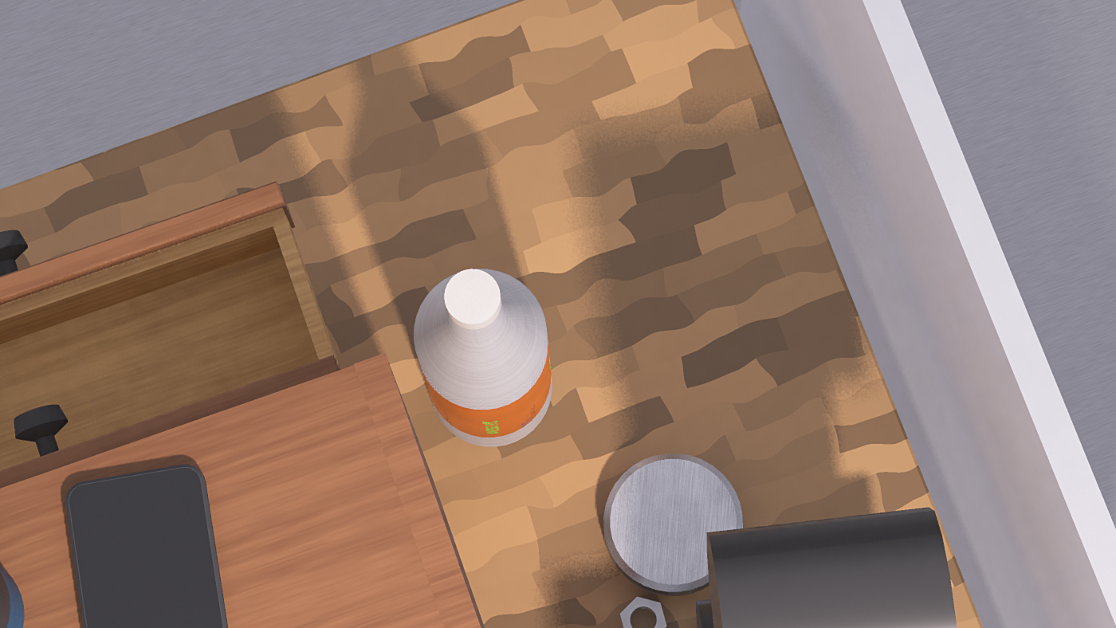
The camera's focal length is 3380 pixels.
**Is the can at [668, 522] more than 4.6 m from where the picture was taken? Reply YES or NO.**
NO

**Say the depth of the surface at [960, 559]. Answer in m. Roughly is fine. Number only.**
2.3

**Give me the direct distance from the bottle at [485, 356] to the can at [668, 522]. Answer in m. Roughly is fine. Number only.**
0.2

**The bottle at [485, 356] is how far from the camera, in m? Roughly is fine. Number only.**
1.9

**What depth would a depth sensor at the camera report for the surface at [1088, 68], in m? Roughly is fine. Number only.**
2.8

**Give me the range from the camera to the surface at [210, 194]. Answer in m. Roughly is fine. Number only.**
2.1

